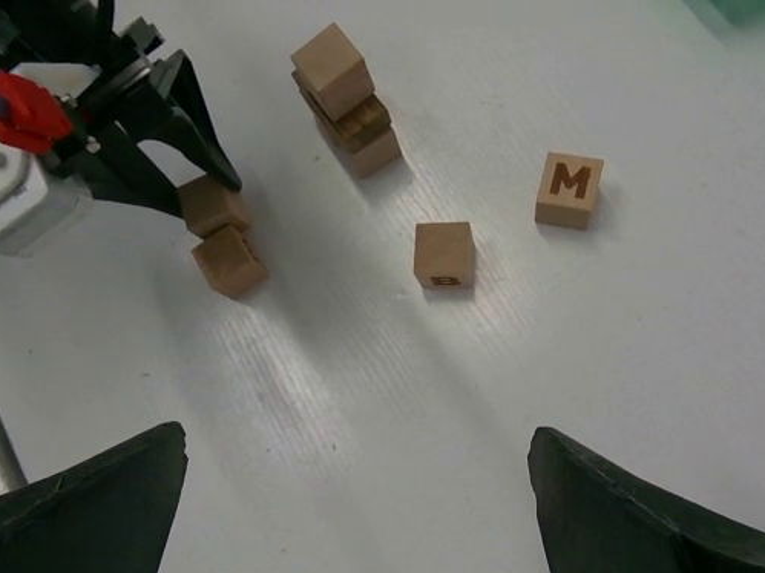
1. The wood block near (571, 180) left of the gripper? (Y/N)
N
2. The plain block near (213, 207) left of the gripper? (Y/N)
Y
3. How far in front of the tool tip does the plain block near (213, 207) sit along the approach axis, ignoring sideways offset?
221 millimeters
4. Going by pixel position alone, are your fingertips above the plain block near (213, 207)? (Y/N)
N
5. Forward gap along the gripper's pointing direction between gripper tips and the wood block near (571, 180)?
200 millimeters
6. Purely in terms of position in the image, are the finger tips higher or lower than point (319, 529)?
higher
